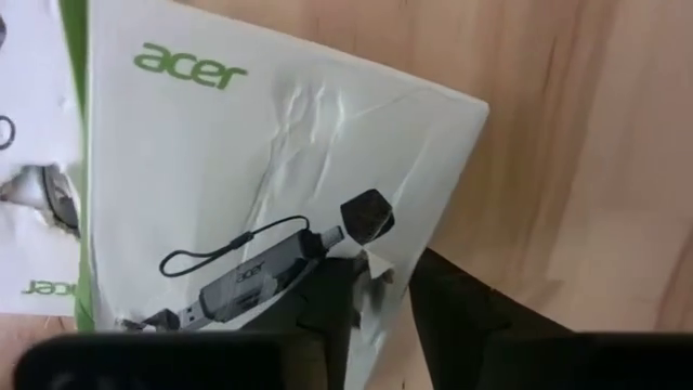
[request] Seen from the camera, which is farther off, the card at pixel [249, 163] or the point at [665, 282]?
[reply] point at [665, 282]
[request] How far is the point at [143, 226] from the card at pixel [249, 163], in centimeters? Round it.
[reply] 4
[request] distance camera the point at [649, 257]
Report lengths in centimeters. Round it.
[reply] 12
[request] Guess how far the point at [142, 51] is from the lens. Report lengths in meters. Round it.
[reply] 0.08
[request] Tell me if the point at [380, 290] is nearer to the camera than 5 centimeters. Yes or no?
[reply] No
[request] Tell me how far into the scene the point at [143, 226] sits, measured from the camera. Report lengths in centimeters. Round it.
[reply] 10
